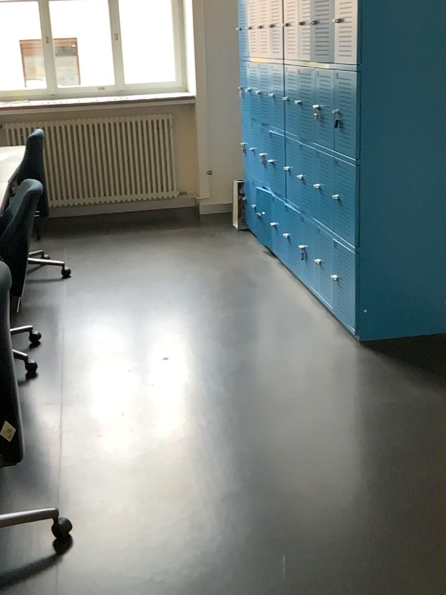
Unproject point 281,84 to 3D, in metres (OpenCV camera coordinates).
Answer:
(0.34, -1.21, 4.40)

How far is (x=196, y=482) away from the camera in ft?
8.98

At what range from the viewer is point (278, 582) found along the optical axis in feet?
7.37

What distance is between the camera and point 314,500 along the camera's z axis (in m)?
2.61

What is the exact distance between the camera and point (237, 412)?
3.21 m

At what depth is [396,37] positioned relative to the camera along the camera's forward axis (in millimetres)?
3443

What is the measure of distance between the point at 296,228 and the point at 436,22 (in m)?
1.43

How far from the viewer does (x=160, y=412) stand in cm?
323

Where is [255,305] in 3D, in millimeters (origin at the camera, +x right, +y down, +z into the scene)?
(183, 45, 4395)

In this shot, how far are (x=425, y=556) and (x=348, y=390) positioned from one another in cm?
109

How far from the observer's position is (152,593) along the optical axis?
7.28 ft

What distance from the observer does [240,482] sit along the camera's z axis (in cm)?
273

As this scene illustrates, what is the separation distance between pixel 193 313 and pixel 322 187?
98 cm

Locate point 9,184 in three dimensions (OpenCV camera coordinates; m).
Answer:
(-1.19, -0.63, 4.28)

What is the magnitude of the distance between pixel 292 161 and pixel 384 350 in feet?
4.15

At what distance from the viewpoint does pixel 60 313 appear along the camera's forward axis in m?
4.36
